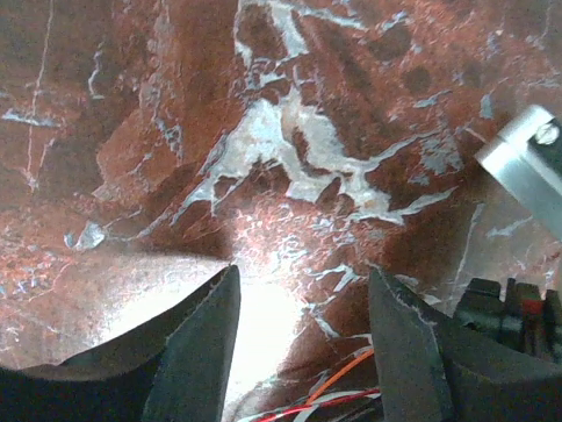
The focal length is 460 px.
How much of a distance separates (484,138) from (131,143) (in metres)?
0.122

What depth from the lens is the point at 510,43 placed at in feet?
0.500

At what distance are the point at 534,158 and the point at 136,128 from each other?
0.114m

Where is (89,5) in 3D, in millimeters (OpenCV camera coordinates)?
(-51, -55, 124)

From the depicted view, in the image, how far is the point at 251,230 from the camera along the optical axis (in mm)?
157

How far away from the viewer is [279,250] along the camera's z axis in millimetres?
162

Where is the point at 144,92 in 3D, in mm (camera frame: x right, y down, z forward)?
(-39, -34, 135)

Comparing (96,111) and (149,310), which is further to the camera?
(149,310)

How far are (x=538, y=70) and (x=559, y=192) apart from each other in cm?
6.3

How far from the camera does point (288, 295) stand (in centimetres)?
17.0

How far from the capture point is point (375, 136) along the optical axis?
15.4 centimetres

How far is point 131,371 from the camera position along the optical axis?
0.218 feet

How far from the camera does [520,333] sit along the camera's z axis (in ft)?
0.398

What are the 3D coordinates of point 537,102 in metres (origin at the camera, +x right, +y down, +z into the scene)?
(0.095, -0.040, 0.163)

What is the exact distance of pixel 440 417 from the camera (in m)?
0.068

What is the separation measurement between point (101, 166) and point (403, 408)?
4.21 inches

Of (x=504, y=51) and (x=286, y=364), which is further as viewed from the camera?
(x=286, y=364)

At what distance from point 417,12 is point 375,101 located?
0.099 feet

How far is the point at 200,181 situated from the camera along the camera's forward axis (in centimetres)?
14.7

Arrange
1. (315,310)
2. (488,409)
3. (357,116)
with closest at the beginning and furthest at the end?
(488,409)
(357,116)
(315,310)

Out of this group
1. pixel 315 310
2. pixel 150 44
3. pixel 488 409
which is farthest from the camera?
pixel 315 310

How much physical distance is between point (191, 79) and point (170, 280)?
0.220 ft

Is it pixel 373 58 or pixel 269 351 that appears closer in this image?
pixel 373 58
